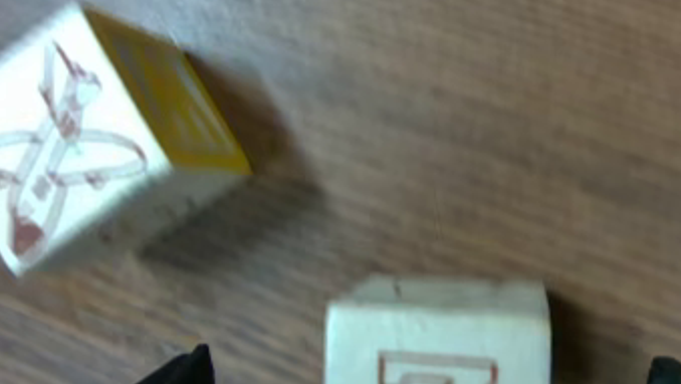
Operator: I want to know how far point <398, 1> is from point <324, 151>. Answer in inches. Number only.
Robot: 1.2
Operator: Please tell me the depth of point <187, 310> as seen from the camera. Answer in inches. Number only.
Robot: 5.1
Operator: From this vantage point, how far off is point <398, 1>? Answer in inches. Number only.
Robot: 4.6
